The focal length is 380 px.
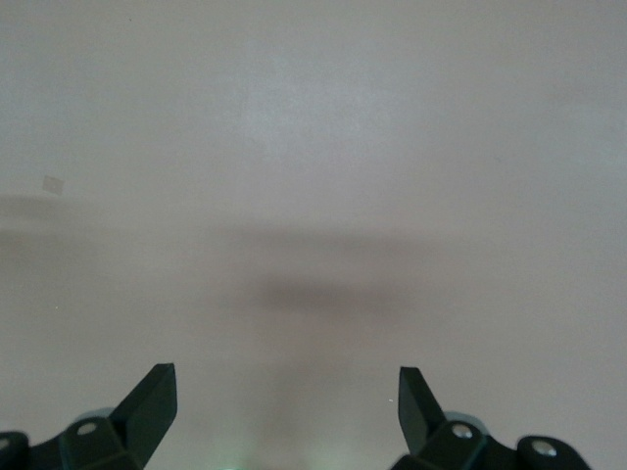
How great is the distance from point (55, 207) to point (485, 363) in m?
0.715

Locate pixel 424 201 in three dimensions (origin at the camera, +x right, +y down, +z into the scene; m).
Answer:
(0.161, -0.052, 0.562)

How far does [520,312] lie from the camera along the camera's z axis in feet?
1.953

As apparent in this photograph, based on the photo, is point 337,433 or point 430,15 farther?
point 337,433

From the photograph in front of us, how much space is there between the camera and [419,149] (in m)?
0.548

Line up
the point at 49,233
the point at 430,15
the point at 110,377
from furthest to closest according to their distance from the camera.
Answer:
the point at 110,377 > the point at 49,233 > the point at 430,15

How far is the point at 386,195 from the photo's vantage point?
56.1 cm

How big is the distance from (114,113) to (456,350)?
632 mm

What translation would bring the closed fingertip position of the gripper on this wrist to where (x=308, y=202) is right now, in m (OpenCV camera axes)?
(-0.001, -0.111, 0.399)

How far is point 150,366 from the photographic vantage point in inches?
24.24

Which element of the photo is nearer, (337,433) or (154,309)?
(154,309)

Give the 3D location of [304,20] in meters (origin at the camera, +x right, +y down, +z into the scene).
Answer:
(-0.016, -0.296, 0.515)

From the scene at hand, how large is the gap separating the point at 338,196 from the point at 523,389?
444 millimetres

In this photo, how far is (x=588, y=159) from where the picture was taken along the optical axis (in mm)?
550

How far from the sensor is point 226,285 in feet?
1.928

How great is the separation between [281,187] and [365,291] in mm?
205

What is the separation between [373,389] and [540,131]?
470 millimetres

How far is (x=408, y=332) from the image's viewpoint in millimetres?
602

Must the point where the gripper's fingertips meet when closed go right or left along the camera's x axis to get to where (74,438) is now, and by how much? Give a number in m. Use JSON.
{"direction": "left", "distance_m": 0.055}

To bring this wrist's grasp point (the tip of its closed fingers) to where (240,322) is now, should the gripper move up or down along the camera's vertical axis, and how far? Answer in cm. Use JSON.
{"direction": "down", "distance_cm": 7.7}

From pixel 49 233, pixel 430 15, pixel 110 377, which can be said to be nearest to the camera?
pixel 430 15

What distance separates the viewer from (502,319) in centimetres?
59.8

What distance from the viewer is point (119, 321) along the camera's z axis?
601 millimetres

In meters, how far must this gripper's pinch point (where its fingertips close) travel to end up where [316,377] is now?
0.485

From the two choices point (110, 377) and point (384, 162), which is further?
point (110, 377)

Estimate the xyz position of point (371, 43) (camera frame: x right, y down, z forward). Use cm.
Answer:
(7.7, -26.7, 52.1)

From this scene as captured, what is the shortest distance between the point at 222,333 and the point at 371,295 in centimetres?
24.4
